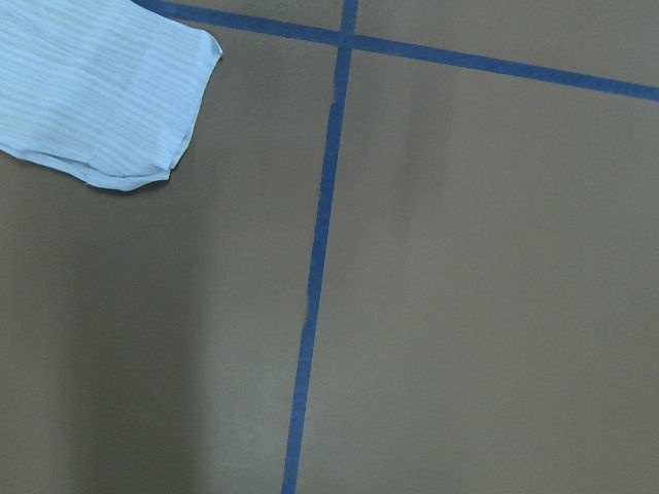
Relative to the camera, the point at (445, 29) sits at a depth of 34.0 centimeters.
The point at (248, 433) sits 33.7 centimeters from the camera.
Going straight from the point at (35, 86) to the point at (445, 29) covers 28.1 centimeters.
